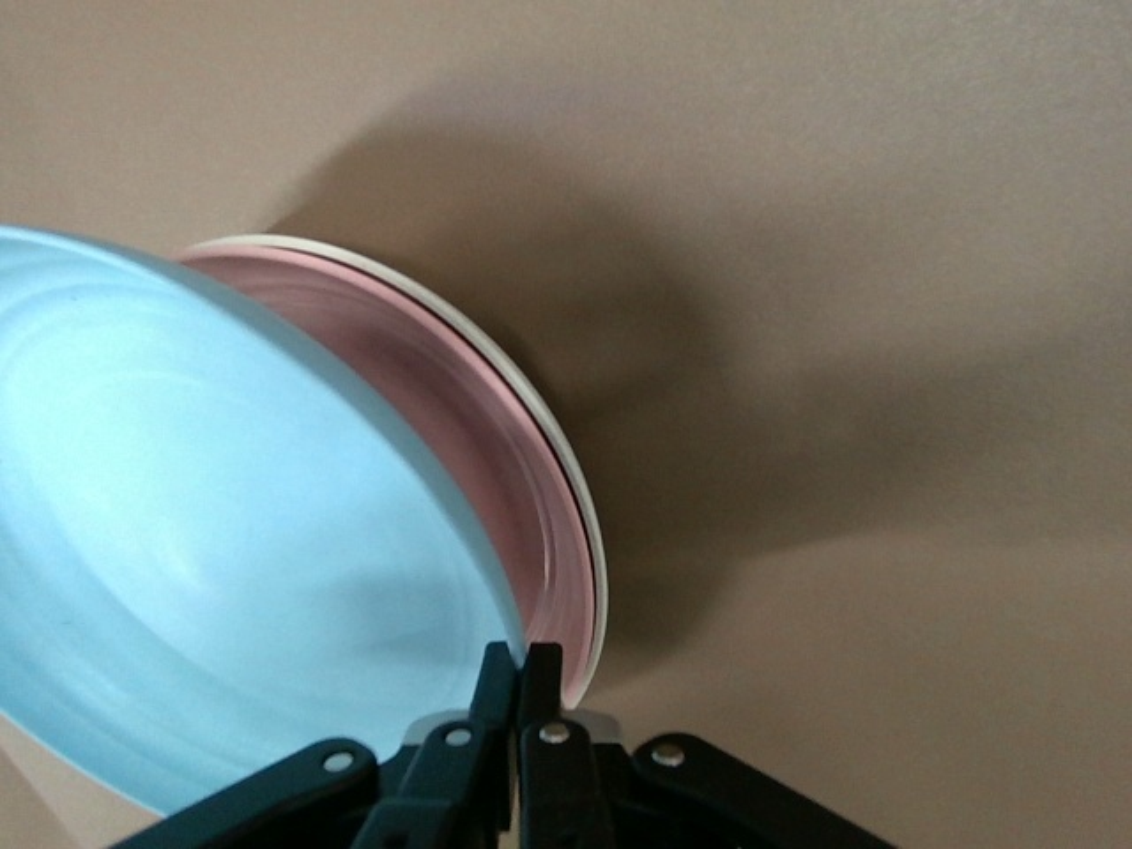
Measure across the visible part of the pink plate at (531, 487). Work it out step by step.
Actual size ≈ 14.1 cm
Edges: (283, 237), (607, 611)
Size in pixels = √((607 - 283)² + (611 - 237)²) = 495 px
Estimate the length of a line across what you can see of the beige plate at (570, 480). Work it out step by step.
Actual size ≈ 14.1 cm
Edges: (283, 237), (607, 611)
Size in pixels = √((607 - 283)² + (611 - 237)²) = 495 px
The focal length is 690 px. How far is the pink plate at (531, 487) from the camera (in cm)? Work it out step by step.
Distance = focal length · actual size / size in pixels = 690 · 14.1 / 495 = 19.7 cm
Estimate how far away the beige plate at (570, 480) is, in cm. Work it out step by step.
Distance = focal length · actual size / size in pixels = 690 · 14.1 / 495 = 19.7 cm
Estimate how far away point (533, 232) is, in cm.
18.6
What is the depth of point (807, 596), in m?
0.201
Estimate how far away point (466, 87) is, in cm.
17.9
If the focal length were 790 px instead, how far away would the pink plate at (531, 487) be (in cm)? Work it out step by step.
Distance = focal length · actual size / size in pixels = 790 · 14.1 / 495 = 22.5 cm
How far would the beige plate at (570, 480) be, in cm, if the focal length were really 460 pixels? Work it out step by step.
Distance = focal length · actual size / size in pixels = 460 · 14.1 / 495 = 13.1 cm
